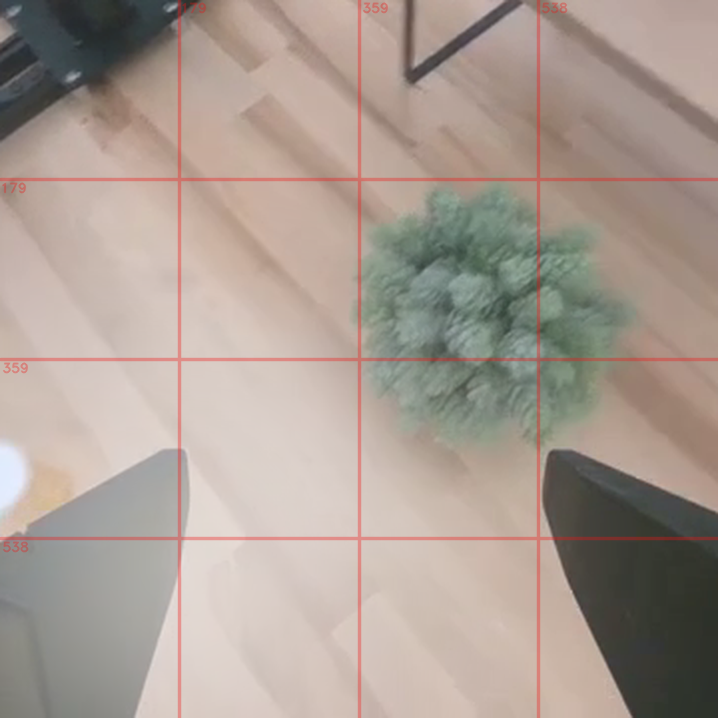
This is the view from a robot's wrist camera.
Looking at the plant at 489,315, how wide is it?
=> approx. 5.5 inches
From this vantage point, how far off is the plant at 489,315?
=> approx. 13.1 inches
